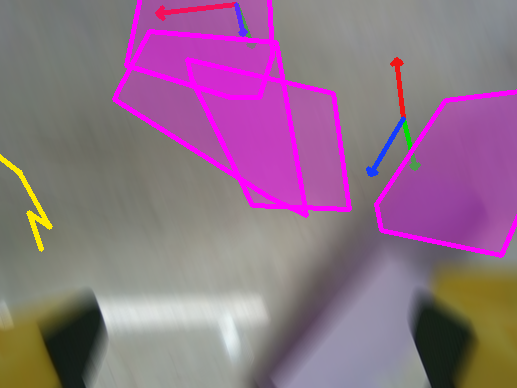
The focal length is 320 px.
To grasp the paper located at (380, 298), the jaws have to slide right.
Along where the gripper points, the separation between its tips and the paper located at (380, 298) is 7.2 cm.
